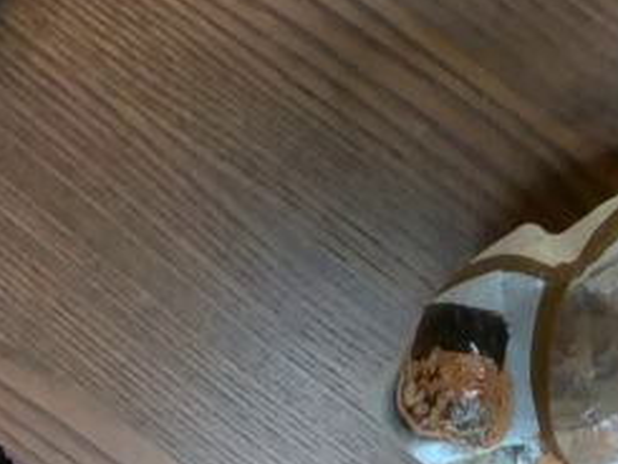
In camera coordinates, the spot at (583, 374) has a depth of 7.6 inches.
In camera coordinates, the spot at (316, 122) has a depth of 9.2 inches.
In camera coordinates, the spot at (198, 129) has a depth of 9.7 inches.
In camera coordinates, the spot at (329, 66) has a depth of 9.0 inches.
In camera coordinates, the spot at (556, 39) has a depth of 8.1 inches.
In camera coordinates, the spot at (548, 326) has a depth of 7.7 inches.
